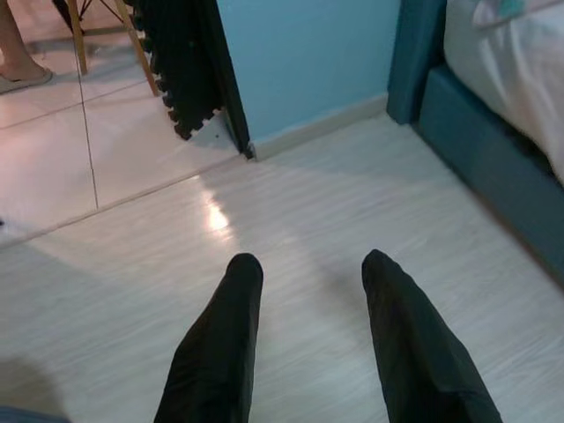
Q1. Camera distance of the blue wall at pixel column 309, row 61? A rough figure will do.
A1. approx. 82 centimeters

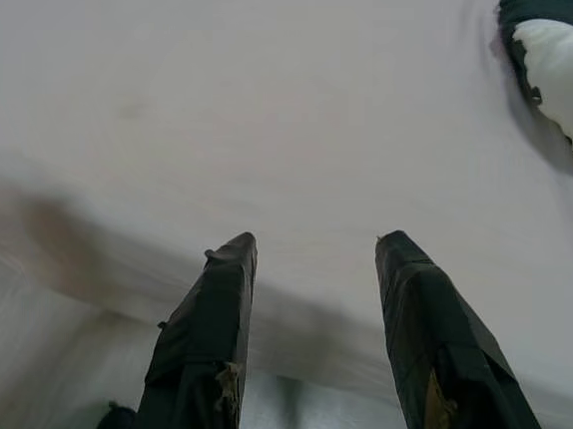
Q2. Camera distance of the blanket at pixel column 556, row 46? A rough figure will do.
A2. approx. 31 centimeters

